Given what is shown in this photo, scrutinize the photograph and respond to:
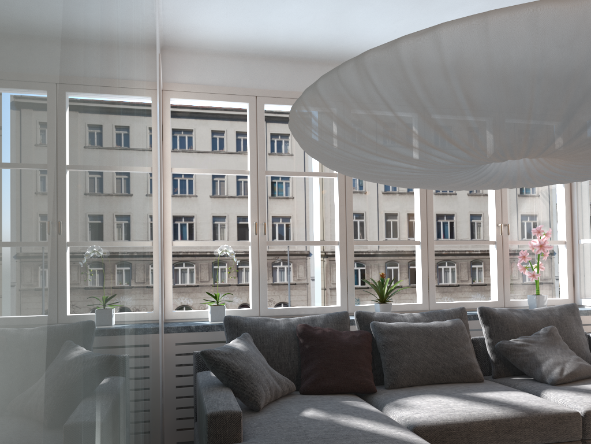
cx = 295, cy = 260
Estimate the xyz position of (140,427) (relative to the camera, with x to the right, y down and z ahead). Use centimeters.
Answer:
(-36, 39, 118)

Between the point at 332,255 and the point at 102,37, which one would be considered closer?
the point at 102,37

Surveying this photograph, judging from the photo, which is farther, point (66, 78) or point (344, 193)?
point (344, 193)

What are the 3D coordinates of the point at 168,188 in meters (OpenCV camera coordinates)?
(-0.91, -0.52, 3.66)

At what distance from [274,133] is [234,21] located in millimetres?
56786

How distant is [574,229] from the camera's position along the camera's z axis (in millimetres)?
4419

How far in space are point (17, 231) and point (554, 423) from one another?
2.85 meters

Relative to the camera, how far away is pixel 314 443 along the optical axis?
2080 millimetres

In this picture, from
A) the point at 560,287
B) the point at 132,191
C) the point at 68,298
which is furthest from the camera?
the point at 560,287

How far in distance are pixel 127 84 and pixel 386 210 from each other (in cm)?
5376

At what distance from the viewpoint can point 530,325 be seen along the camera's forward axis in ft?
11.6

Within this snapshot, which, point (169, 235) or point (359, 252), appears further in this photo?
point (359, 252)

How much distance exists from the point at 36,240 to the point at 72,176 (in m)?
0.13

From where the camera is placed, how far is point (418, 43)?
108 centimetres

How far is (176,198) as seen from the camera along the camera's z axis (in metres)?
59.9

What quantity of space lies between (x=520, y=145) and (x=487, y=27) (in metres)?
0.41

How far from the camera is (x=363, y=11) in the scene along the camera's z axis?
3233 mm

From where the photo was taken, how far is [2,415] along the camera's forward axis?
24 centimetres

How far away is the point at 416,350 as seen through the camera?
3163mm

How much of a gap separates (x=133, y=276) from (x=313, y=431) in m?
1.47

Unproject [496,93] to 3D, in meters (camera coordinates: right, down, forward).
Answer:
(0.43, -0.36, 1.10)

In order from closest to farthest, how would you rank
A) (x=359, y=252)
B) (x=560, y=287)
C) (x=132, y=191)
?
(x=132, y=191) < (x=560, y=287) < (x=359, y=252)

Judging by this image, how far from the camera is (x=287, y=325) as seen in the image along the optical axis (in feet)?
10.5
